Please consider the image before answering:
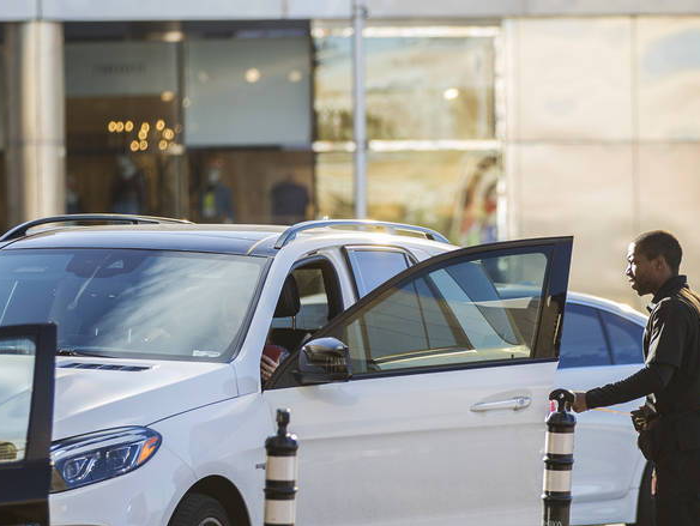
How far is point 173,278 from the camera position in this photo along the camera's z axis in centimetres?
1765

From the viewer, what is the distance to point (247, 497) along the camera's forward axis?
1624cm

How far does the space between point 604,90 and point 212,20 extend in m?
5.38

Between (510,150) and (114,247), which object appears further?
(510,150)

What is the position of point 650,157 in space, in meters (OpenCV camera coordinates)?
(4.05, -1.42, 56.34)

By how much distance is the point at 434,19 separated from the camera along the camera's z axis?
55.7 m

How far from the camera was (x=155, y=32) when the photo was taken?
55634mm

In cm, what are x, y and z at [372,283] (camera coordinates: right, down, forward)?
(10, 9, 1883)

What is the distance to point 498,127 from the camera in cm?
5627

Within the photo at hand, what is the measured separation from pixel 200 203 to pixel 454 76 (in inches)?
155

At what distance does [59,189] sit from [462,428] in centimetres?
3827

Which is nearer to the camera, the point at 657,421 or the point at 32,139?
the point at 657,421

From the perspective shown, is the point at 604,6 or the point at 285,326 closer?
the point at 285,326

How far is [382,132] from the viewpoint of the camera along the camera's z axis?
56326 millimetres

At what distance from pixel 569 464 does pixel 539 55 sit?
41.0 meters

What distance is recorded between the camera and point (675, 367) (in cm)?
1617

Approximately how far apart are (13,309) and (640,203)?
3916 centimetres

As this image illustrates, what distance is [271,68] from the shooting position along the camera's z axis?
56544mm

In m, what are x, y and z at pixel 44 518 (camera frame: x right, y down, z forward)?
(-0.86, 0.72, 11.70)

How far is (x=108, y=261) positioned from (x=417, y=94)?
38342 mm

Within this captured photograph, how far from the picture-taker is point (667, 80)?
56158 mm
